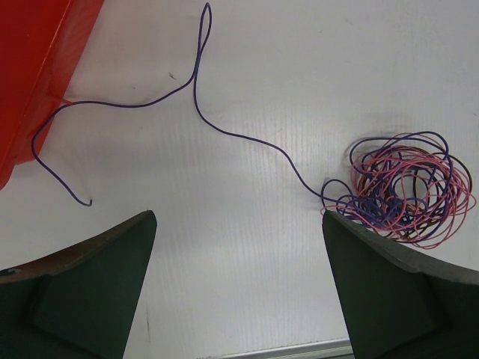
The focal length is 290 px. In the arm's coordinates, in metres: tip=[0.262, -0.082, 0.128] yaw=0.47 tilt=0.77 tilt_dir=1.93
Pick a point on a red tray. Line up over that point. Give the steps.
Red tray: pixel (46, 33)
Where the gripper would land: (225, 187)
Gap right in the image ≈ -0.104 m
Gap up in the image ≈ 0.099 m
Image right, in the arm's axes = (cos(yaw), sin(yaw)) = (cos(0.47), sin(0.47)) = (0.892, 0.453)
Image up, in the arm's axes = (-sin(yaw), cos(yaw)) = (-0.453, 0.892)
Move = gap right * image right + gap up * image up = -0.104 * (0.892, 0.453) + 0.099 * (-0.453, 0.892) = (-0.138, 0.041) m
Target = tip + move = (0.262, -0.082) + (-0.138, 0.041) = (0.124, -0.041) m
Length of the move = sqrt((-0.138)^2 + 0.041^2) = 0.144 m
Lined up to begin with (within 0.02 m)? 0.144 >= 0.02, so no
